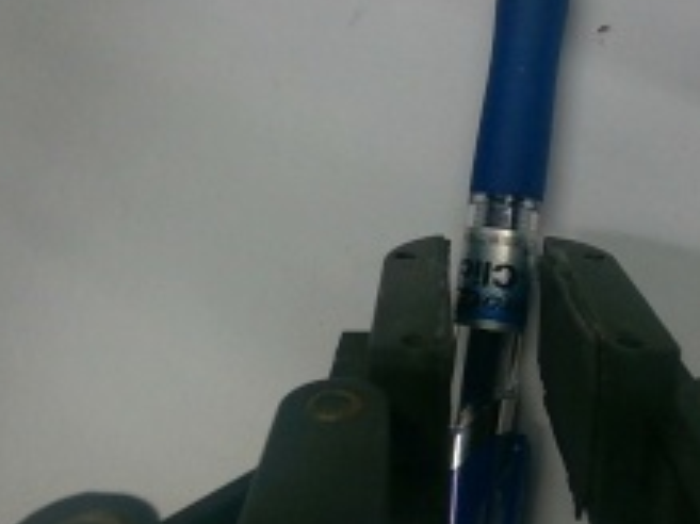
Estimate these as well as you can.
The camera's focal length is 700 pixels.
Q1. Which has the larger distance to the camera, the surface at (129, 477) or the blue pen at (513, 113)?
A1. the surface at (129, 477)

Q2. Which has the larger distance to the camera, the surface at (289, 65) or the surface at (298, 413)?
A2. the surface at (289, 65)

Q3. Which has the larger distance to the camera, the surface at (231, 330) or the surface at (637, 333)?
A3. the surface at (231, 330)

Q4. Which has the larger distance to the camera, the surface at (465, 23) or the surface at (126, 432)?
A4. the surface at (126, 432)

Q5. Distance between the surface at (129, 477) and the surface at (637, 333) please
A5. 112mm

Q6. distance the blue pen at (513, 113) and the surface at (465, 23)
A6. 24mm

